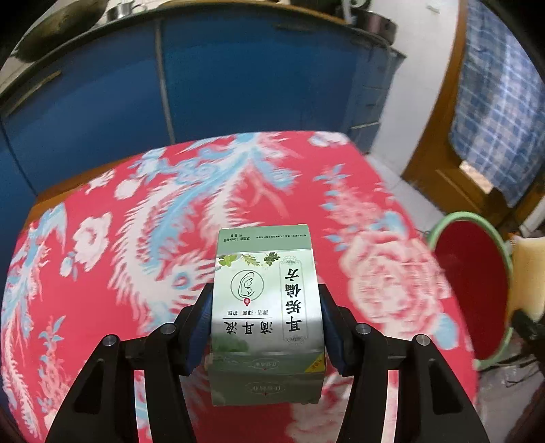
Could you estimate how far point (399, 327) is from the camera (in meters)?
0.132

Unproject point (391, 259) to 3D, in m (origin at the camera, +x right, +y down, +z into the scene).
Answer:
(0.114, 0.024, 0.170)

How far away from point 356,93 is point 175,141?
81.1 cm

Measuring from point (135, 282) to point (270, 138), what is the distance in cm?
24.4

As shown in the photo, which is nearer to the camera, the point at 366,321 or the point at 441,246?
the point at 366,321

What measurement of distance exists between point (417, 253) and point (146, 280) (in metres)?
0.254

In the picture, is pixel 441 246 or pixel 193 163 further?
pixel 441 246

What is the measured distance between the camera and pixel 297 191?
213 millimetres

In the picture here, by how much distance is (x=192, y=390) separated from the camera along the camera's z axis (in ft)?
0.341

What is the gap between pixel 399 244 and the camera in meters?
0.180

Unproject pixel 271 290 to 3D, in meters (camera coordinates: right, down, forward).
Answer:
(0.002, 0.029, 0.105)

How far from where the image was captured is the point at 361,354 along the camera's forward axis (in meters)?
0.063

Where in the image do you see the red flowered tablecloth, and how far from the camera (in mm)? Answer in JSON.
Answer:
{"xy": [136, 239], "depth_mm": 170}

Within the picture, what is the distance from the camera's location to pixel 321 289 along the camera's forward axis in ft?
0.355

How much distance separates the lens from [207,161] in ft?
0.783

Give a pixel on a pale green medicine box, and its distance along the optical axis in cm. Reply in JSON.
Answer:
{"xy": [266, 307], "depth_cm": 10.0}

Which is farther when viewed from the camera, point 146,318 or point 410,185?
point 410,185

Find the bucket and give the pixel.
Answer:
(473, 290)

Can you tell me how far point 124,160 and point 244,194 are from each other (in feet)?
0.671

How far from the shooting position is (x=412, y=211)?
1.018 meters
